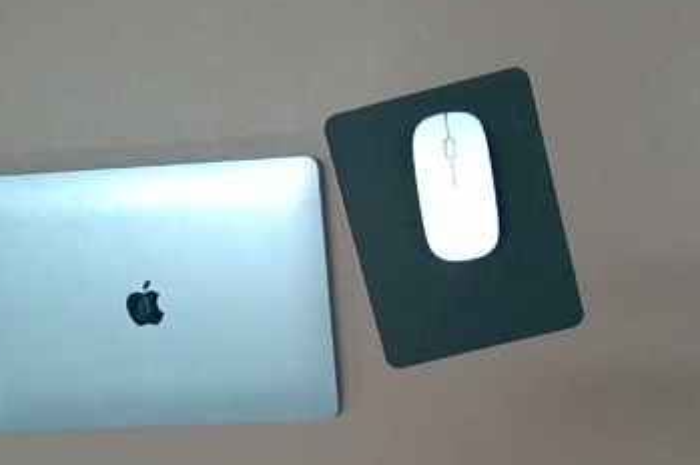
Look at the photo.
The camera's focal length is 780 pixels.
In terms of actual physical length, which is longer, the white mouse or the laptop?
laptop
Does the laptop need to be pushed right or left to be horizontally centred in the photo?
right
I need the laptop at the white mouse. Do I move it left or right in the picture?
right
Image-space vertical direction of the laptop relative to the white mouse: up or down?
down
